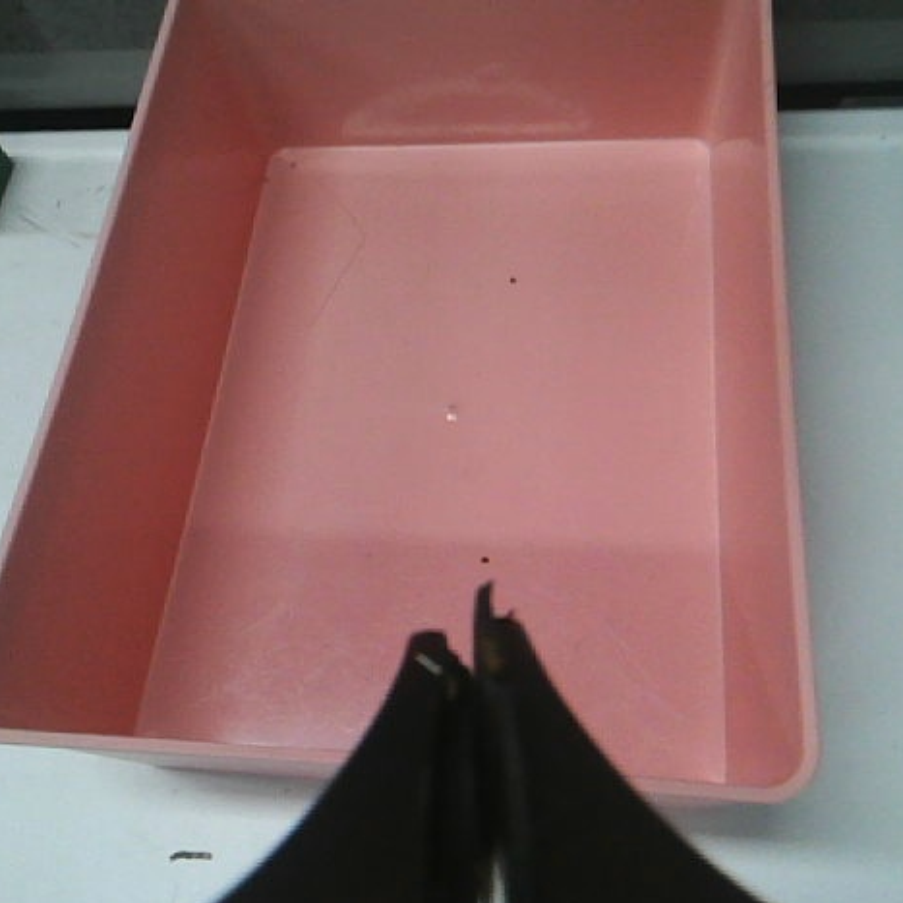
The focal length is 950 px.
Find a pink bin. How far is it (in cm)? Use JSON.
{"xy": [430, 329], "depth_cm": 42.7}
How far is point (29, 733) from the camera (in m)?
0.266
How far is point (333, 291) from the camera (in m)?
0.444
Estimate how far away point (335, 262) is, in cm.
45.1
